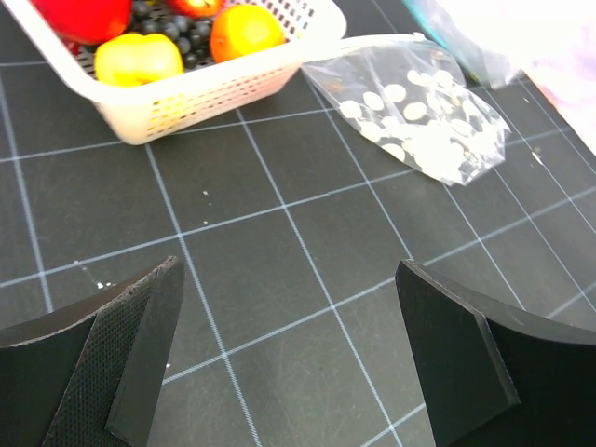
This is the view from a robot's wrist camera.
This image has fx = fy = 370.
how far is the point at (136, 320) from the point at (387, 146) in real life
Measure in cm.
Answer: 39.1 cm
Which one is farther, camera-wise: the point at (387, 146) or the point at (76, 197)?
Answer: The point at (387, 146)
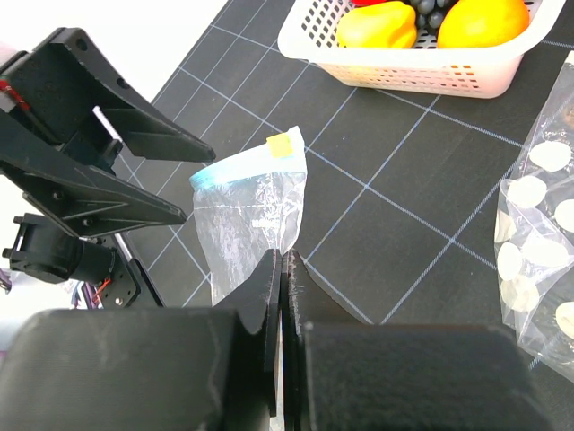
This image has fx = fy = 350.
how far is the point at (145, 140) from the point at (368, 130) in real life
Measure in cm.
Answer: 25.6 cm
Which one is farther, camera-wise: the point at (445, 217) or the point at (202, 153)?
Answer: The point at (445, 217)
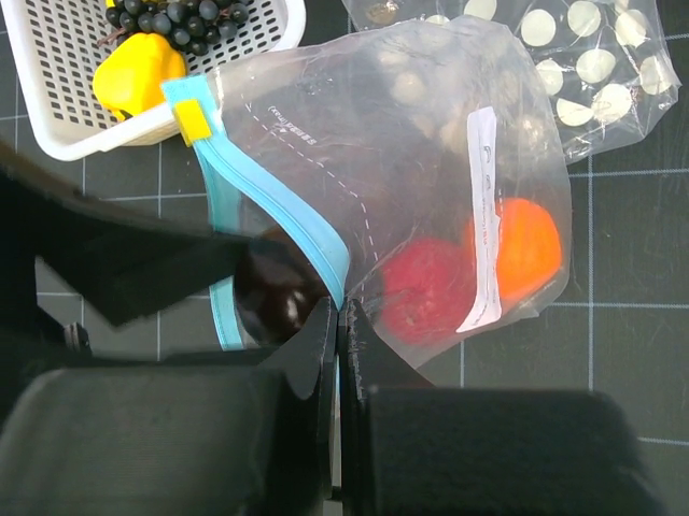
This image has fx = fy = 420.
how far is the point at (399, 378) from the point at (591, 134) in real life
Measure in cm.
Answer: 35.7 cm
